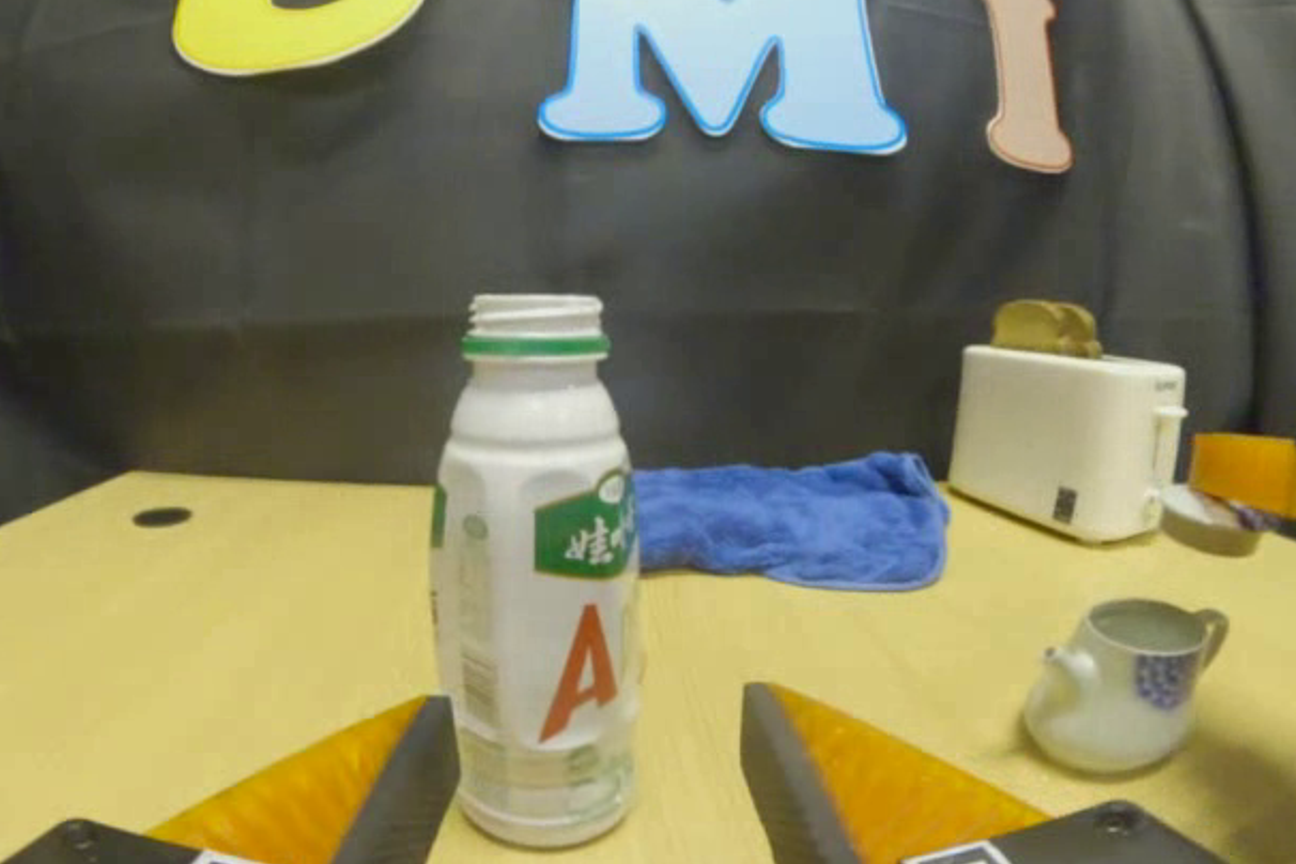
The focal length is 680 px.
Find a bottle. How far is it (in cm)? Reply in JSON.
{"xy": [537, 486], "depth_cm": 17.6}
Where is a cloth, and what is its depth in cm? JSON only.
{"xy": [841, 525], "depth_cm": 49.9}
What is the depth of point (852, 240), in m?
0.624
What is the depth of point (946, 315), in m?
0.634
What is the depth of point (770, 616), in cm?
38.9
